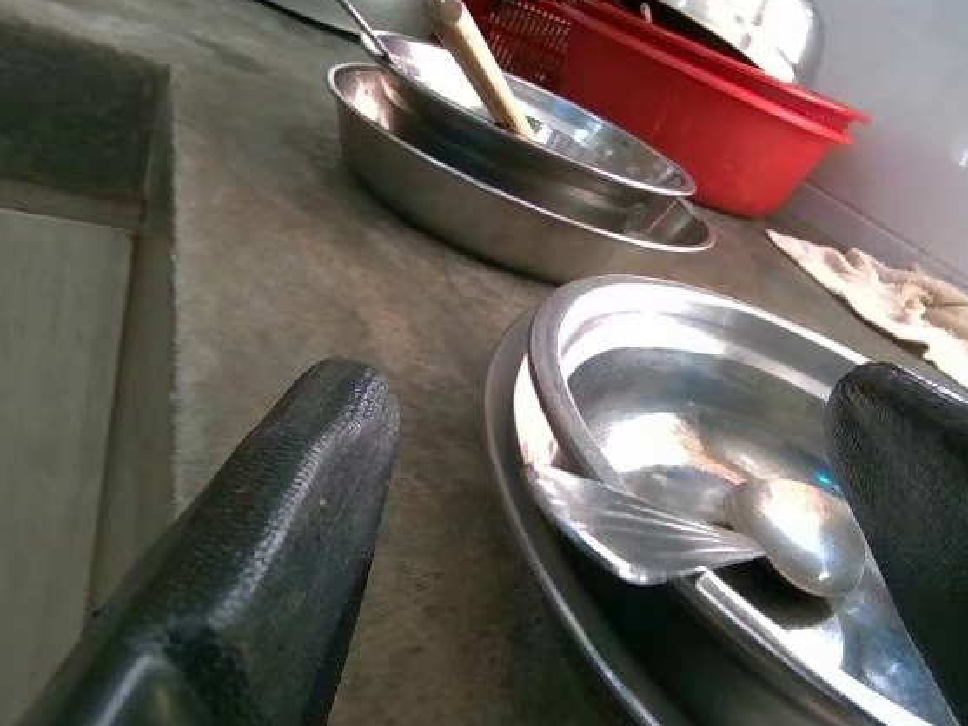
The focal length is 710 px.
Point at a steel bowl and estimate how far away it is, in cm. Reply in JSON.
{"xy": [558, 238], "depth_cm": 26.0}
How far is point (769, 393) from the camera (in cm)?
20.7
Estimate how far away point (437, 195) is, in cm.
25.7
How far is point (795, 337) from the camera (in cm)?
20.8
